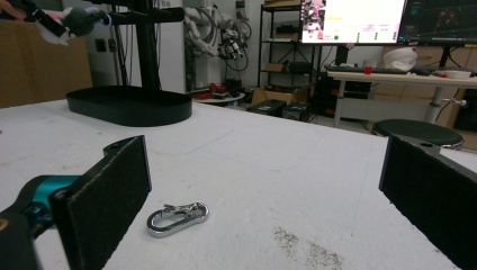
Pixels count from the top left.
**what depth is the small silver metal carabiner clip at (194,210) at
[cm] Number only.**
20.1

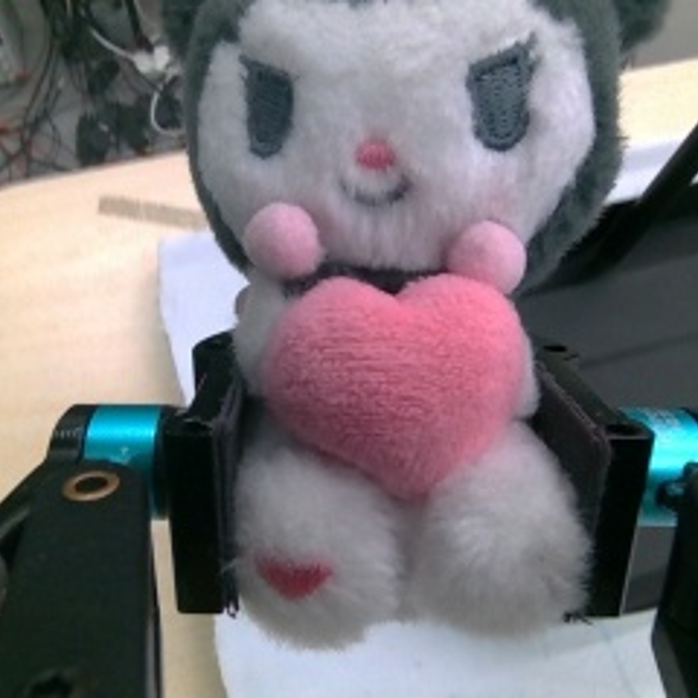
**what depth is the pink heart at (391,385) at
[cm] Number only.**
5.7

